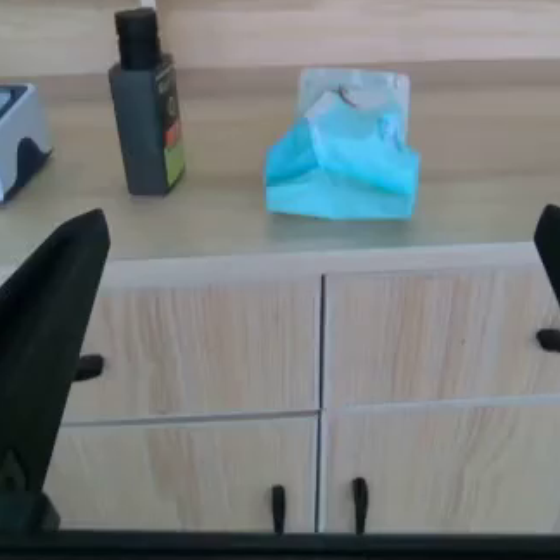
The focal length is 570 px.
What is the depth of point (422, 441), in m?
0.510
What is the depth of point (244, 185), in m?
0.444
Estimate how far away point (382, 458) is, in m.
0.517
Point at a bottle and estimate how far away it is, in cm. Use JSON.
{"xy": [142, 73], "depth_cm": 41.1}
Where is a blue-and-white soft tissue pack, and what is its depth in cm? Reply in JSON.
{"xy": [343, 161], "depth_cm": 37.2}
